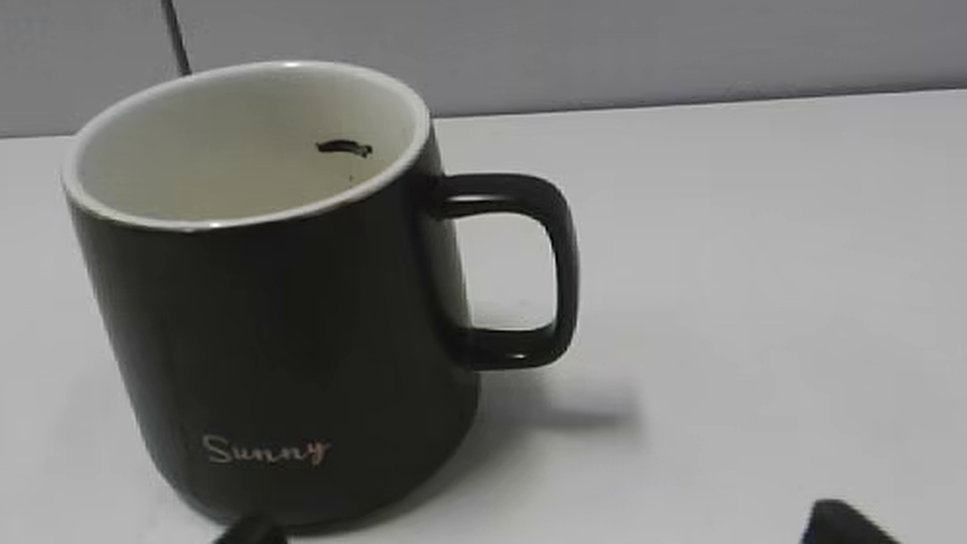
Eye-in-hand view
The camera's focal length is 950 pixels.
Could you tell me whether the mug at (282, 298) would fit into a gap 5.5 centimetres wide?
No.

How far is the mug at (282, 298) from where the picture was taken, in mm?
About 195 millimetres.

